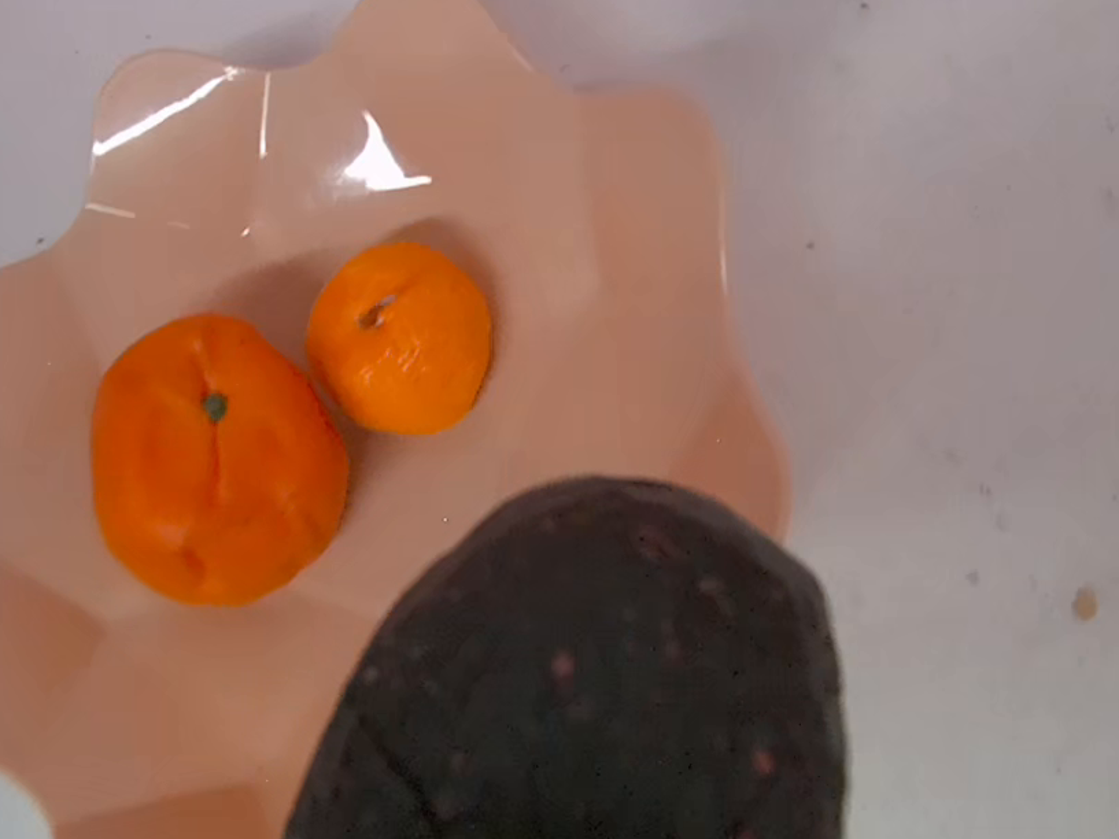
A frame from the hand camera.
Q1. What's the grasp width for the small orange at (221,468)? Tell me briefly.
A1. Looks like 7.2 centimetres.

Q2. How far off is the small orange at (221,468) from whoever took this picture? Tell me briefly.
A2. Its depth is about 24.3 centimetres.

